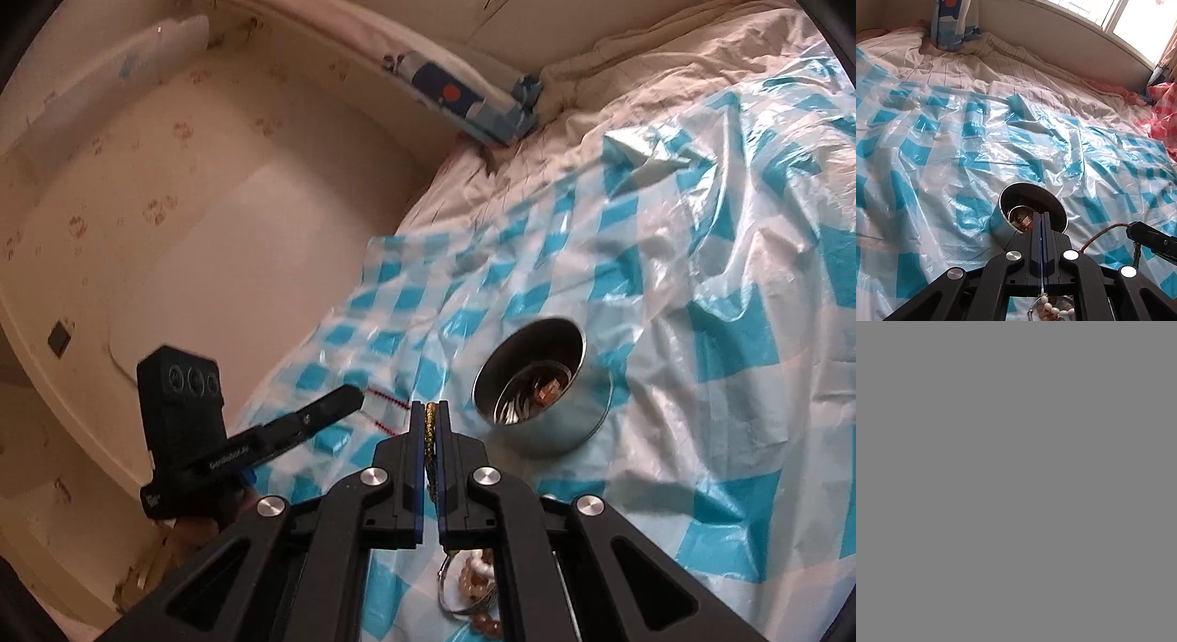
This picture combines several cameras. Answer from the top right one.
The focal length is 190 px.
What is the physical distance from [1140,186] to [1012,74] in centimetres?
69.8

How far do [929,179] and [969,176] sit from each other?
0.06 m

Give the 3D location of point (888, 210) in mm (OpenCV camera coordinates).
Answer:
(-164, 59, 192)

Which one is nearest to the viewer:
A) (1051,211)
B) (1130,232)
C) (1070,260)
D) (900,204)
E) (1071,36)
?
(1070,260)

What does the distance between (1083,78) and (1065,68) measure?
0.15m

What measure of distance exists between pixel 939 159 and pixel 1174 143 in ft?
3.97

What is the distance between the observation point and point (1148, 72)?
3.645 ft

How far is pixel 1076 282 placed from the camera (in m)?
0.06

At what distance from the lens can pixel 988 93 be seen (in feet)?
1.90

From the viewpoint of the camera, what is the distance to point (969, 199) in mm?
261

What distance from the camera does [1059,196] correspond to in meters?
0.33

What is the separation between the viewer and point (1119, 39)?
3.362ft

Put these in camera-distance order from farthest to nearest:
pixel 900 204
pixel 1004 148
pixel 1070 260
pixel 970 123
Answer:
1. pixel 970 123
2. pixel 1004 148
3. pixel 900 204
4. pixel 1070 260

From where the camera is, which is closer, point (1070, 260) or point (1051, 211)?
point (1070, 260)

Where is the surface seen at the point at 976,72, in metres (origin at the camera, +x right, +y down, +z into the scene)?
(-0.174, -0.370, 0.716)

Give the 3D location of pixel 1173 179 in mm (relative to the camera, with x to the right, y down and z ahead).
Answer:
(619, 67, 550)

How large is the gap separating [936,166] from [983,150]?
0.338 feet

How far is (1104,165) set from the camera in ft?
1.40

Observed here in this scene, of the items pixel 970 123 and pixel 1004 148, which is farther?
pixel 970 123

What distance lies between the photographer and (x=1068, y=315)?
0.16 m

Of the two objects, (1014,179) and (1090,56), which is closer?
(1014,179)

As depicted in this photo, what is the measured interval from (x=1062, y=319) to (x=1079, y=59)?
1253mm

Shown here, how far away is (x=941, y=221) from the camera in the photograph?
0.719 ft
